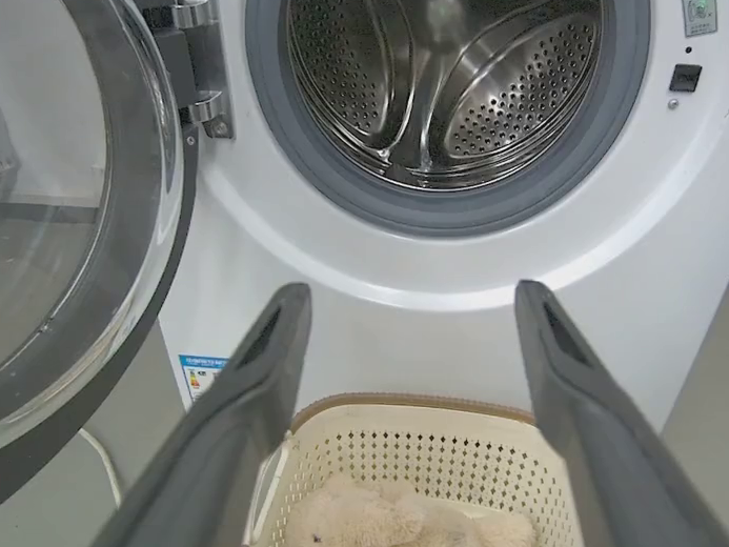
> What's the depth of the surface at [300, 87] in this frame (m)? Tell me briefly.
0.483 m from the camera.
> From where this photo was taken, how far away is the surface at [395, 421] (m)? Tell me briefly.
0.564 m from the camera.
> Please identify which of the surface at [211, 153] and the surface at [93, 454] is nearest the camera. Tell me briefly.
The surface at [211, 153], I think.
